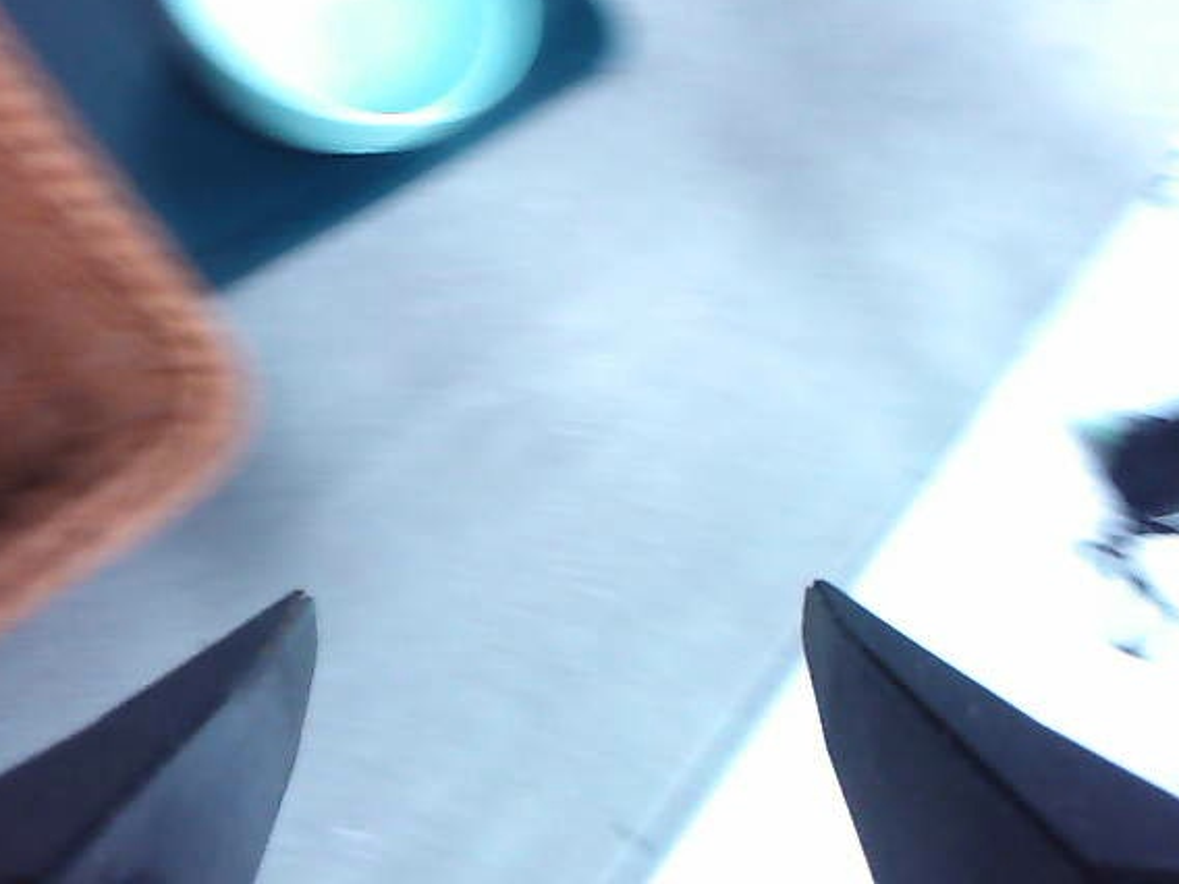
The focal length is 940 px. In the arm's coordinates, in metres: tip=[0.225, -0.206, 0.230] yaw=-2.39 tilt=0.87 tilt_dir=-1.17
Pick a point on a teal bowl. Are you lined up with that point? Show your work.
Teal bowl: at (355, 21)
Where the gripper would land, going straight down: (318, 745)
Error right in the image ~ -0.018 m (measured parallel to the ground, though from here the point appears right of the landing spot)
Error up in the image ~ 0.273 m
Image right, in the arm's axes = (cos(yaw), sin(yaw)) = (cos(-2.39), sin(-2.39)) = (-0.731, -0.683)
Image up, in the arm's axes = (-sin(yaw), cos(yaw)) = (0.683, -0.731)
Move = error right * image right + error up * image up = -0.018 * (-0.731, -0.683) + 0.273 * (0.683, -0.731) = (0.200, -0.187) m
New position = tip + move = (0.225, -0.206) + (0.200, -0.187) = (0.425, -0.393) m
Distance to move = sqrt(0.200**2 + (-0.187)**2) = 0.274 m
Lined up (within 0.02 m)? 0.274 >= 0.02, so no
